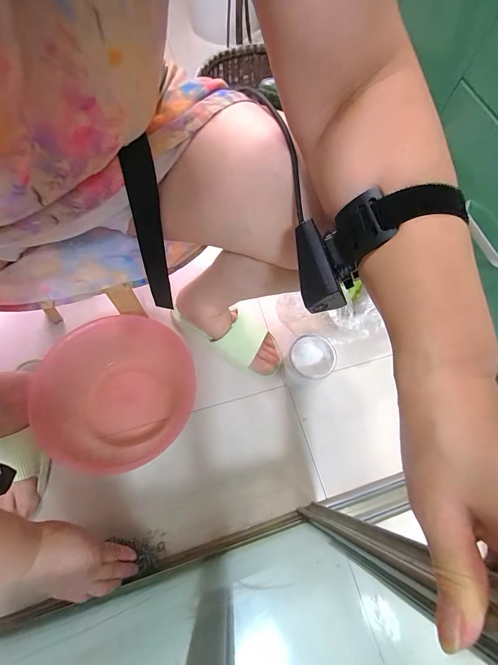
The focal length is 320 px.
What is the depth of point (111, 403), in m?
0.509
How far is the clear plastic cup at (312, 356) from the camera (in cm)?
59.1
